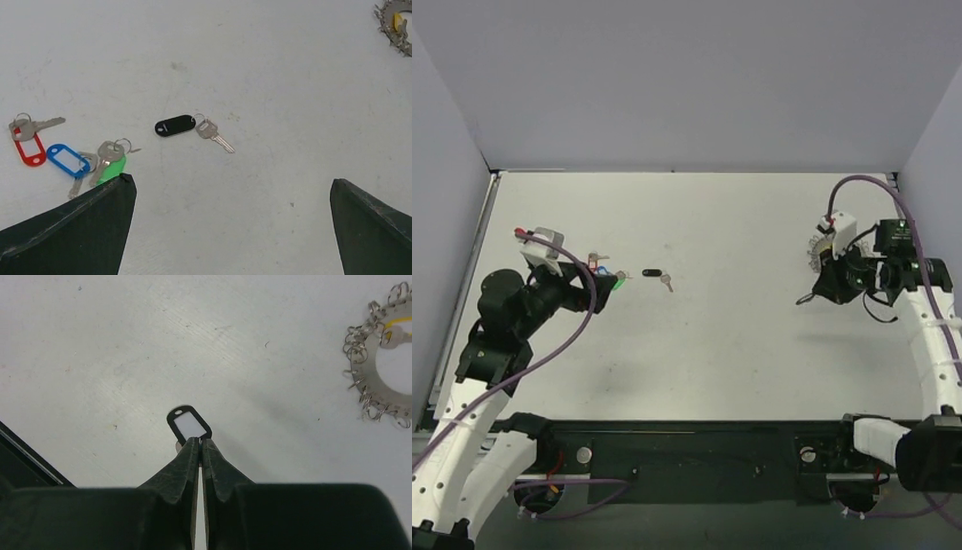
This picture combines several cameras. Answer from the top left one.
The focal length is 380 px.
How far across, left or right, is the red-tagged key at pixel (28,144) from the jaws?
Answer:
left 0.216 metres
Does the end effector need a leftward or rightward shift to align with the blue-tagged key at pixel (64,158)?
Answer:
left
What's the range from the camera to the red-tagged key at pixel (28,144)?
Answer:
0.380 metres
Looking at the image, does the loose black-tagged key at pixel (188,128) sit to the right of the end effector? (Y/N)
Answer:
N
What's the approach distance from the fingertips to the blue-tagged key at pixel (64,158)?
Answer:
0.144 metres
How far away along the pointing direction is the loose black-tagged key at pixel (188,128) from the gripper fingertips?
Answer:
0.206 metres
